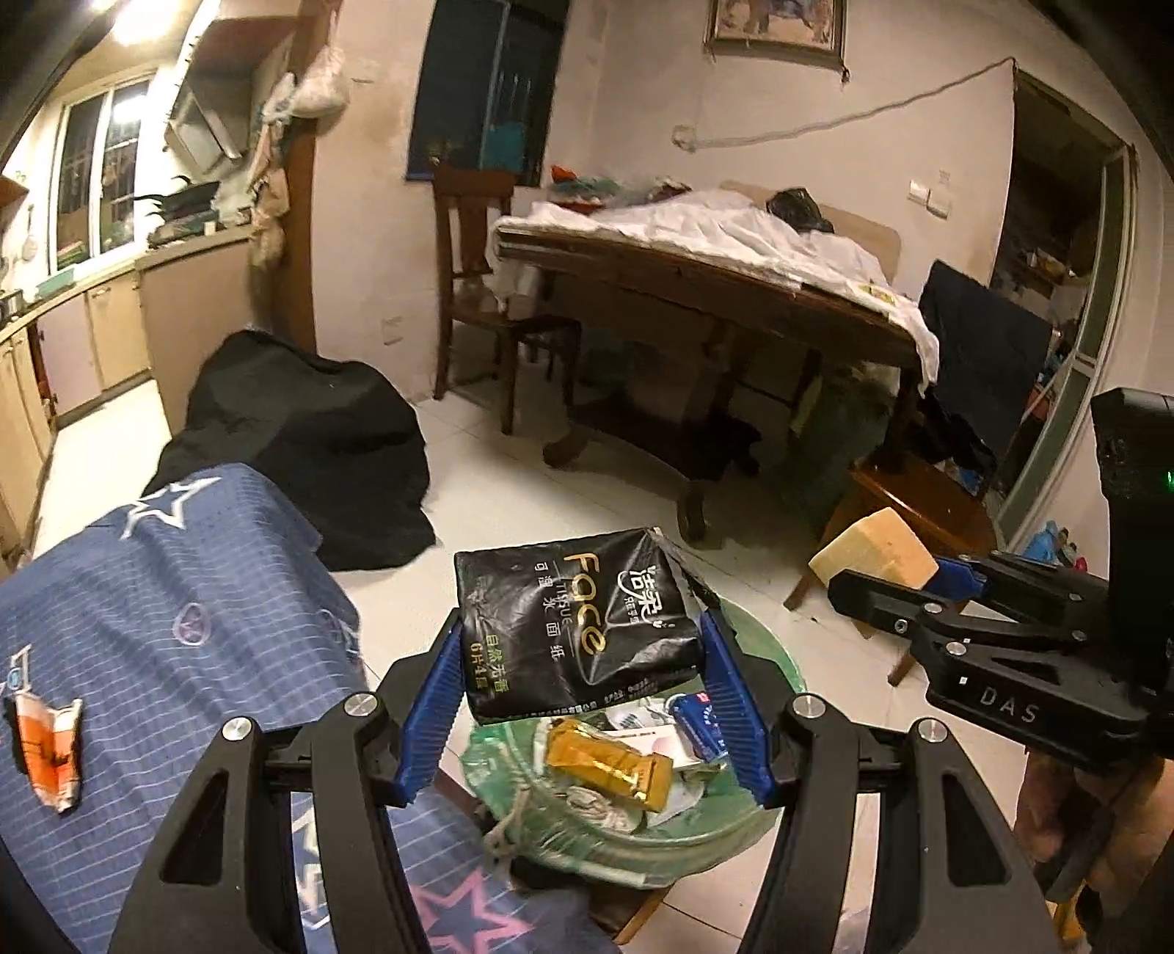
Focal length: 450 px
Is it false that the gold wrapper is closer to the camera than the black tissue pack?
yes

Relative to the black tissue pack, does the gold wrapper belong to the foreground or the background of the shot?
the background

